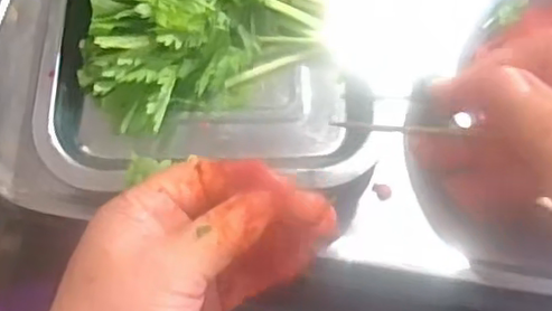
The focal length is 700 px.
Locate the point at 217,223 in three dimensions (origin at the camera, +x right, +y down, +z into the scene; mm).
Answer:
(-23, 27, 281)

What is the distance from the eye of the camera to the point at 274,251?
12.77 inches

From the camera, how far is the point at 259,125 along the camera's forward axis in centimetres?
37.8

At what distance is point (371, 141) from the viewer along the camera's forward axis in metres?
0.355

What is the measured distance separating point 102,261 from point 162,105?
4.26 inches

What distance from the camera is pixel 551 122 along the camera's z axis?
0.216 meters

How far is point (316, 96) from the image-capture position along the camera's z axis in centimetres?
38.1

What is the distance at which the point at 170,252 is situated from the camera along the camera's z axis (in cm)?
26.6

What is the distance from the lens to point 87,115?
0.382m

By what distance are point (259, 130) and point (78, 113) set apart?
9.9cm

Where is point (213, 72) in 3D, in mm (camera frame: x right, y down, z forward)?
(-34, -45, 376)

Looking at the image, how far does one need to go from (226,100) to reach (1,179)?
135 mm

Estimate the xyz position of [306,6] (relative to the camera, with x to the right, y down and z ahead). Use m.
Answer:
(0.016, -0.082, 0.381)

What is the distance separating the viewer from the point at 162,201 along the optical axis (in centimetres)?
29.6

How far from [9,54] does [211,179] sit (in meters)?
0.201

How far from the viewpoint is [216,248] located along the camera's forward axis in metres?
0.275
